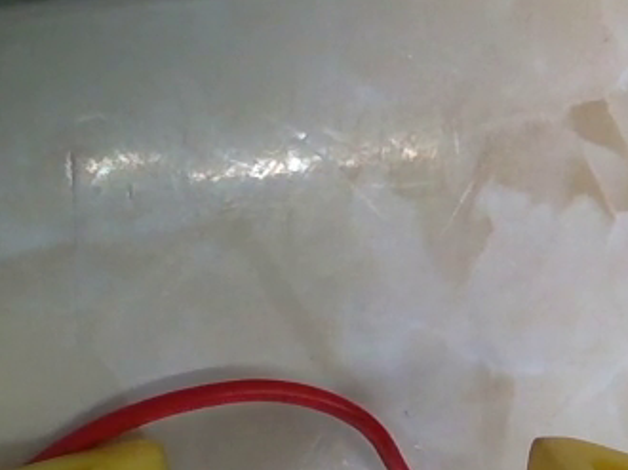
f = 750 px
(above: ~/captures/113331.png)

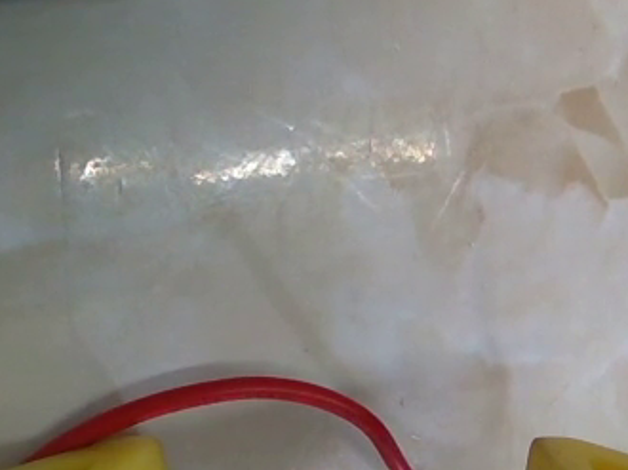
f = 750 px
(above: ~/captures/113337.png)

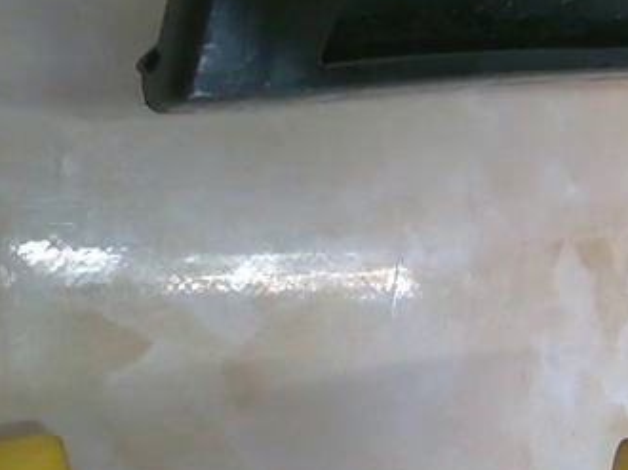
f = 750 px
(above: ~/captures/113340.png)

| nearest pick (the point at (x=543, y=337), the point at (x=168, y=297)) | The point at (x=168, y=297). |
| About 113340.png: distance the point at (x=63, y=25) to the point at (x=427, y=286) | 7 cm. |
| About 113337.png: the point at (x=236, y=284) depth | 10 cm. |
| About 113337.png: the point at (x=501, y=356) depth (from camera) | 12 cm. |
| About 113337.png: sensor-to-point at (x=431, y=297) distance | 11 cm. |
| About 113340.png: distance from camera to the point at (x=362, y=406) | 12 cm. |
